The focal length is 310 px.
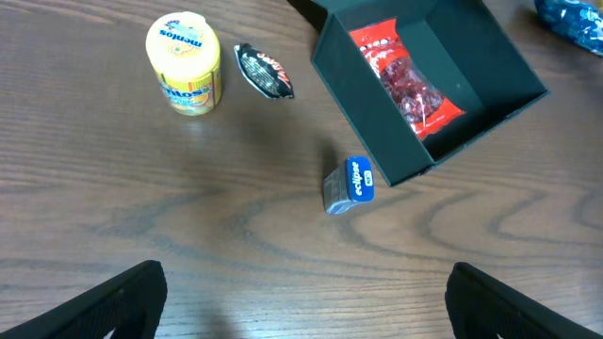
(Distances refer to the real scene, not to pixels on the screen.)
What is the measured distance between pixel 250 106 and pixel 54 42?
8.04 inches

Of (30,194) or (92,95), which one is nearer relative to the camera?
(30,194)

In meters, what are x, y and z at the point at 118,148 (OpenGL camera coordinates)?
(-0.178, 0.021, -0.292)

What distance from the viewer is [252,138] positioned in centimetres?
32.7

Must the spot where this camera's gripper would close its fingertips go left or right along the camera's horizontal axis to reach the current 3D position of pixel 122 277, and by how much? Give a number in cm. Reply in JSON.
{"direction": "left", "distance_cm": 4.7}

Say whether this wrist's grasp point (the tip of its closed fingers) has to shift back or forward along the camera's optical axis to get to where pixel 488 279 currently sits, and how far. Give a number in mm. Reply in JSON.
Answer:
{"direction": "back", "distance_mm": 18}

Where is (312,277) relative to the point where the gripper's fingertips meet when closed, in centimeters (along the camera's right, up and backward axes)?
(0.9, -7.2, -20.7)

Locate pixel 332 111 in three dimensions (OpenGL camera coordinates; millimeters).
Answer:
(33, 68, -359)

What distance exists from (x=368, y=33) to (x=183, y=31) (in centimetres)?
21.9

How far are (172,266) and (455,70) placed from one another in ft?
1.39

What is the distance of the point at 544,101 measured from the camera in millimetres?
450

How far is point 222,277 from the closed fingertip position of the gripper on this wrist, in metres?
0.21

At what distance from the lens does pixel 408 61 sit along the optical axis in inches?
13.94

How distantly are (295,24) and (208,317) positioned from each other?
1.118 ft

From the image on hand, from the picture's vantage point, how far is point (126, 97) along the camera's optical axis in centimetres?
30.7

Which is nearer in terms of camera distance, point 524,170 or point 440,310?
point 440,310

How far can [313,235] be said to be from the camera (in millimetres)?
313

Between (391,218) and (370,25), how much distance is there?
0.756 ft

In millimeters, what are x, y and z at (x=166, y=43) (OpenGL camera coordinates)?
(-106, 98, -235)

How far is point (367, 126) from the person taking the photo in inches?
13.20

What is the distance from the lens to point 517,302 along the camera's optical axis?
0.07m

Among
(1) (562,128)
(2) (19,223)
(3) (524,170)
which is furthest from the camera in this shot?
(1) (562,128)

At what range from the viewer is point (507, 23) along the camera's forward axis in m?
0.48

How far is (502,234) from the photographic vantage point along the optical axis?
0.37m

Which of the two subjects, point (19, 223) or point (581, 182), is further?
point (581, 182)

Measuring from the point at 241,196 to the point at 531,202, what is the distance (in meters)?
0.37

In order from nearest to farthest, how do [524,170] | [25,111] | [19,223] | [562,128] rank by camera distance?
[19,223] < [25,111] < [524,170] < [562,128]
